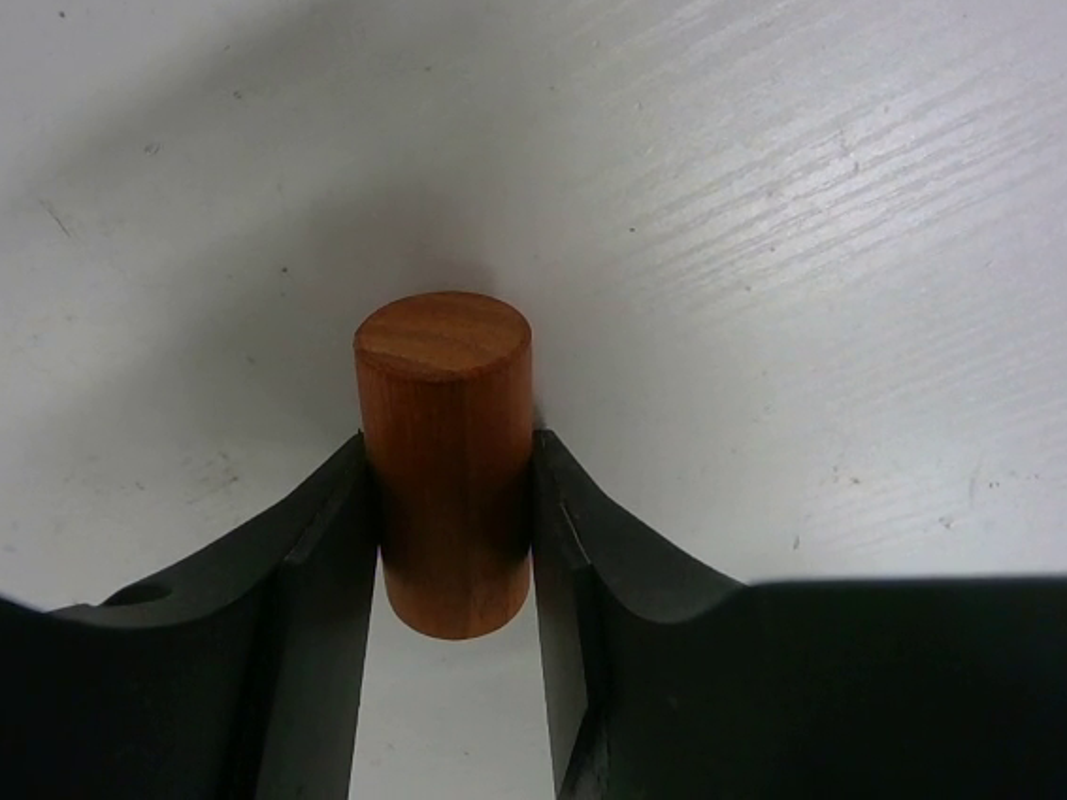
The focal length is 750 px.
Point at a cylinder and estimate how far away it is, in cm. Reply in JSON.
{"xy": [443, 361], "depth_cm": 11.2}
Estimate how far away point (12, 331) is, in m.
0.139
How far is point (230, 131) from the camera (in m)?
0.120
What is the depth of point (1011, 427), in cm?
14.8
